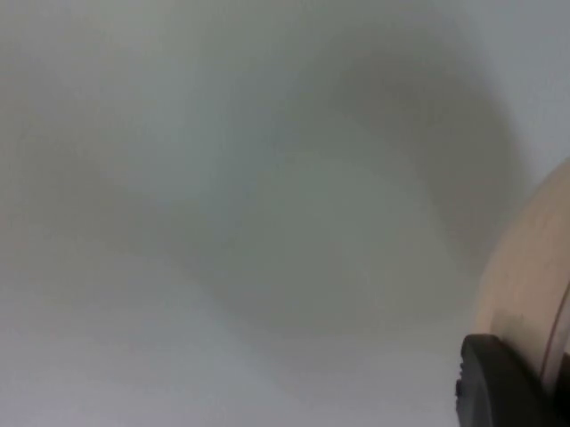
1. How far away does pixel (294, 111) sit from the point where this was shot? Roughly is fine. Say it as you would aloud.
Twenty-two centimetres
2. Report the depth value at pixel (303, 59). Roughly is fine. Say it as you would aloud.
Twenty-two centimetres
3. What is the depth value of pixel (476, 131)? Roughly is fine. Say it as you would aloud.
Twenty-four centimetres
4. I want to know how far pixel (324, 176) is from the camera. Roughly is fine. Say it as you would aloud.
Twenty-three centimetres
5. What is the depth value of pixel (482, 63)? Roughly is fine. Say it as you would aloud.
Twenty-four centimetres
